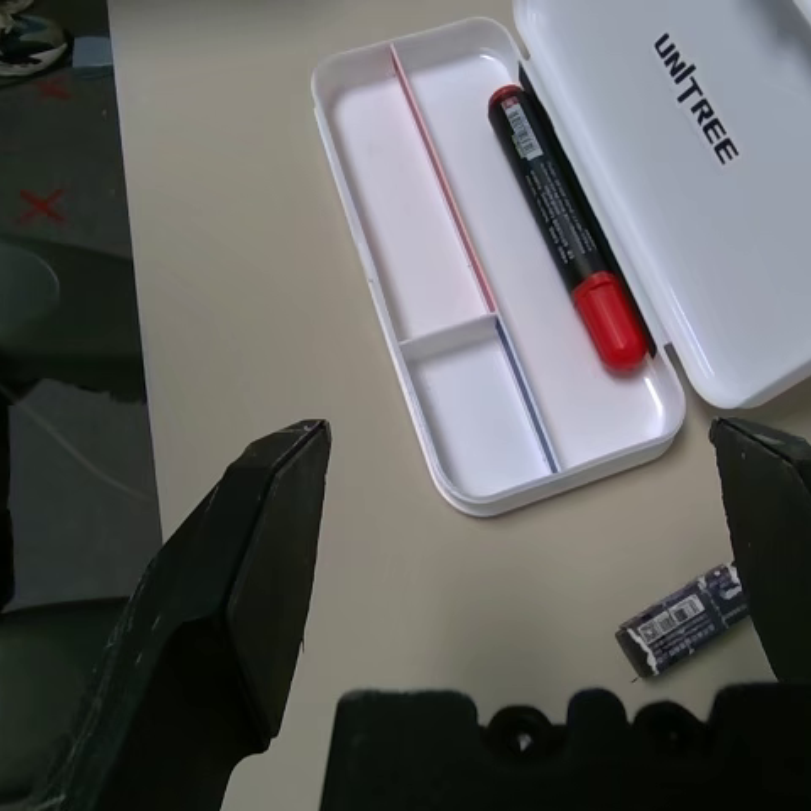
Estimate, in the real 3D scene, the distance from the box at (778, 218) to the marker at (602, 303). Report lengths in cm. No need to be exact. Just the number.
6
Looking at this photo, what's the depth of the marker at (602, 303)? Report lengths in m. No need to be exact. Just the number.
0.23
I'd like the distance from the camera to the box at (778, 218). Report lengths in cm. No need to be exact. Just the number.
19
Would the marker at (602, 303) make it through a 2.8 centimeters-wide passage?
Yes.
